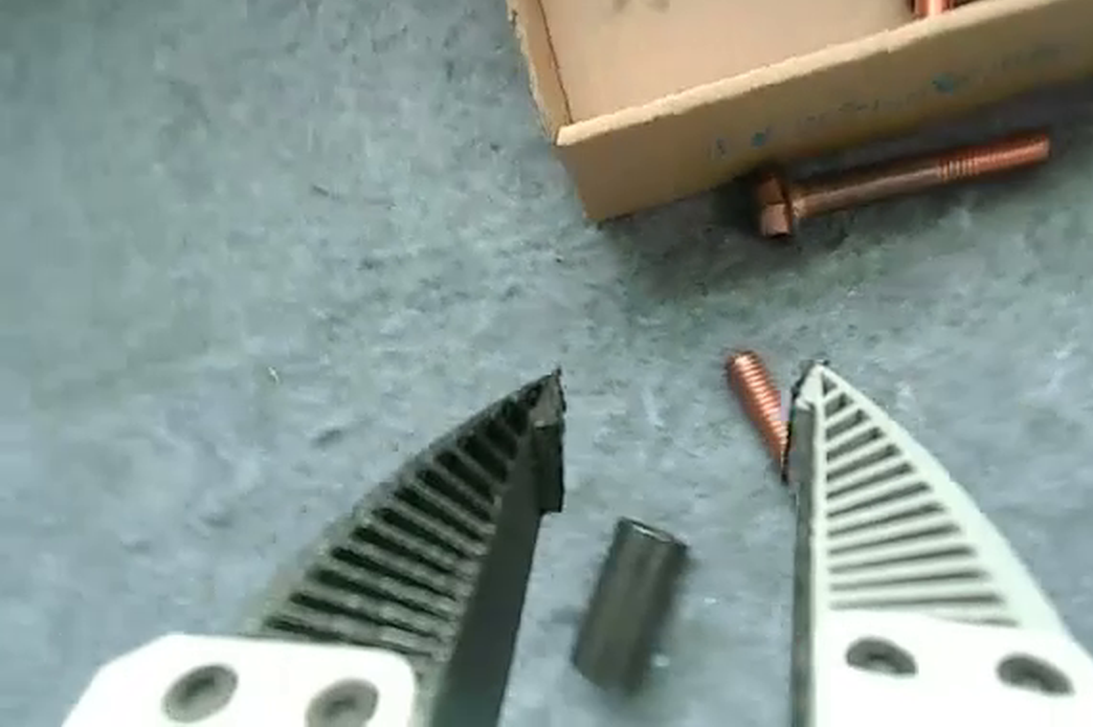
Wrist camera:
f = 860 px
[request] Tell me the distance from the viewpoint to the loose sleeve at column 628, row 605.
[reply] roughly 7.4 inches
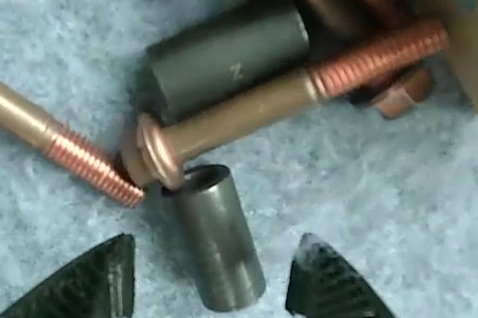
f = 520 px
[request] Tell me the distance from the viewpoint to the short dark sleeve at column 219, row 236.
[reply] roughly 4.9 inches
